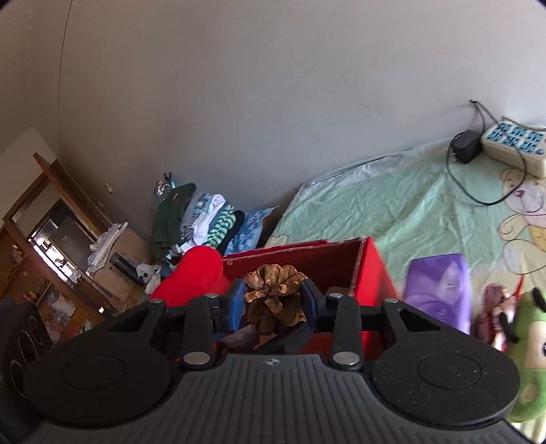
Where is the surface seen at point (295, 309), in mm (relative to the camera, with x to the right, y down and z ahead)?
(13, 51, 143)

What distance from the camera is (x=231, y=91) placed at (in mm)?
596

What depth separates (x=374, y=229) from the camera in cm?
41.2

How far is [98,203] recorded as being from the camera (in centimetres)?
189.7

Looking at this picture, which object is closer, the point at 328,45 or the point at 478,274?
the point at 478,274

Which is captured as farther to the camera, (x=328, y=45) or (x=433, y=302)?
(x=328, y=45)

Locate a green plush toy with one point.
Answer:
(532, 342)

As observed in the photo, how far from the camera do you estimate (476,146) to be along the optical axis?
33.9 cm

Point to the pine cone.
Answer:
[273, 301]

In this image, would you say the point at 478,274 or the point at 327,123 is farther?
the point at 327,123

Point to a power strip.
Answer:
(515, 143)

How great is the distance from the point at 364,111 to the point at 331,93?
81mm

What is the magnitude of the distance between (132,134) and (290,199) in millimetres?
740

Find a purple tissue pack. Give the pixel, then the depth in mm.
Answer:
(440, 290), 172 mm

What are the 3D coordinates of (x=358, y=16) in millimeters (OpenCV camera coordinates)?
(160, -386, 341)

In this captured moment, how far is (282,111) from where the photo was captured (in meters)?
0.584

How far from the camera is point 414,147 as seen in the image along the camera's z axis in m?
0.483

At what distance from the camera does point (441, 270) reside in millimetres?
185

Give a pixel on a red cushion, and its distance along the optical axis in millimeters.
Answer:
(201, 273), 334 millimeters

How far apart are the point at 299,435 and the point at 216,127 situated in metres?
0.769

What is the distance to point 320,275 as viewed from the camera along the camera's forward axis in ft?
0.980

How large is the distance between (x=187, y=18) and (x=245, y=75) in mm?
235

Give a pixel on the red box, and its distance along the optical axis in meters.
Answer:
[307,253], 0.286 meters
